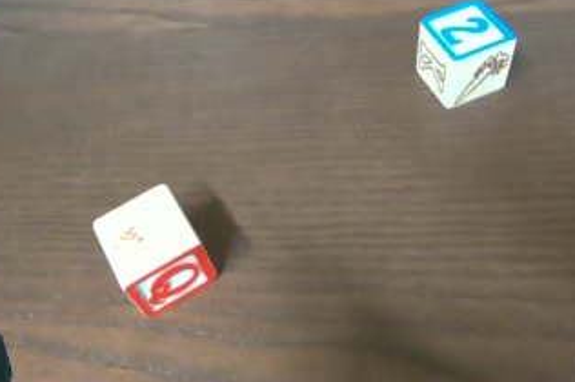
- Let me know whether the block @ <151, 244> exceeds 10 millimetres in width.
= Yep
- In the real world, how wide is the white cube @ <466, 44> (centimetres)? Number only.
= 4.2
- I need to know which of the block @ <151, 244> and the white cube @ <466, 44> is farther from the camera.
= white cube
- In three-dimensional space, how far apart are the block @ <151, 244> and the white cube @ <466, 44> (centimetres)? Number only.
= 14.5
